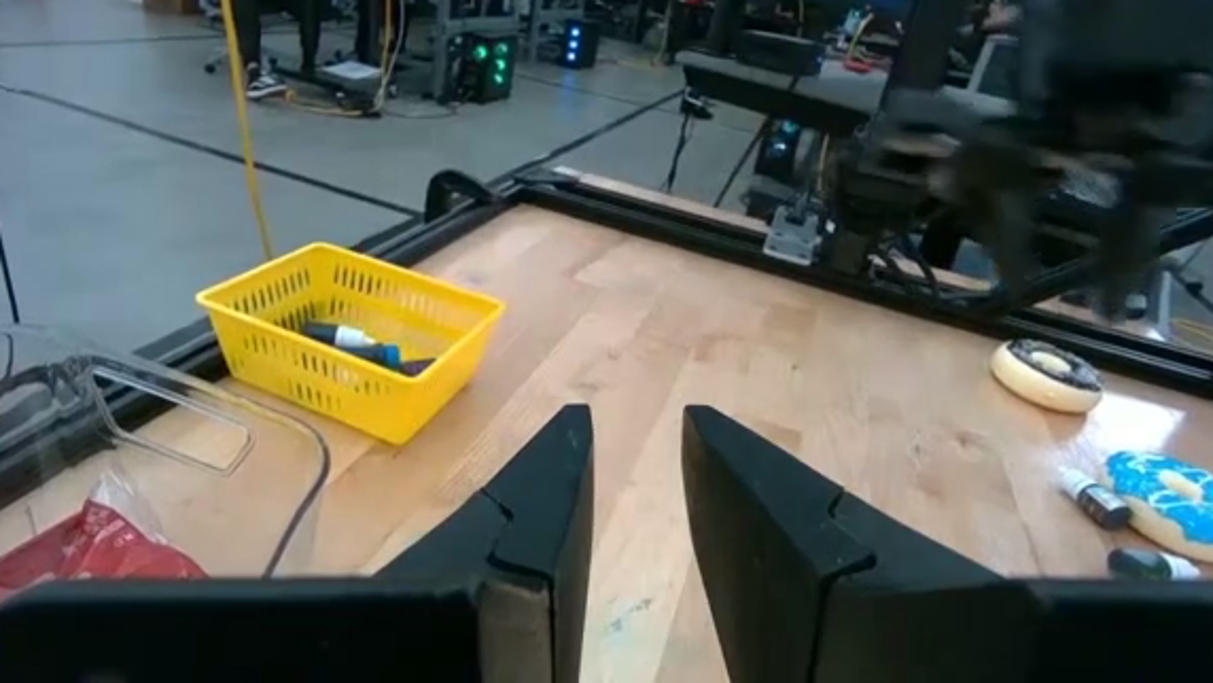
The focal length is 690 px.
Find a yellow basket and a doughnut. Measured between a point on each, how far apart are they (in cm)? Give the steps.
Yellow basket: at (323, 283), depth ~ 48.5 cm
Doughnut: at (1186, 503), depth ~ 42.2 cm
Difference in the image plane ~ 57.4 cm
Depth difference = 48.5 - 42.2 = 6.3 cm
Distance = sqrt(difference in the image plane**2 + depth difference**2) = sqrt(57.4**2 + 6.3**2) = 57.7 cm
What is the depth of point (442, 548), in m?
0.063
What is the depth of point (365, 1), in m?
4.287
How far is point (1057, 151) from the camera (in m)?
0.328
